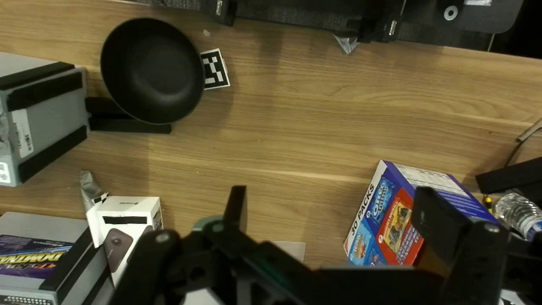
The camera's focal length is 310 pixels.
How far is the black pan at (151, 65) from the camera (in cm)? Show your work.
Real size ≈ 16.8 cm
Opposite edges: (118, 105), (186, 36)
Size in the image = sqrt((186 - 118)^2 + (105 - 36)^2) = 97 px
Depth = focal length * real size / size in the image = 310 * 16.8 / 97 = 53.7 cm
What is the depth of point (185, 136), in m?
0.639
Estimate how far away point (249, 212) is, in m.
0.717
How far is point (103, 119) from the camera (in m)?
0.611
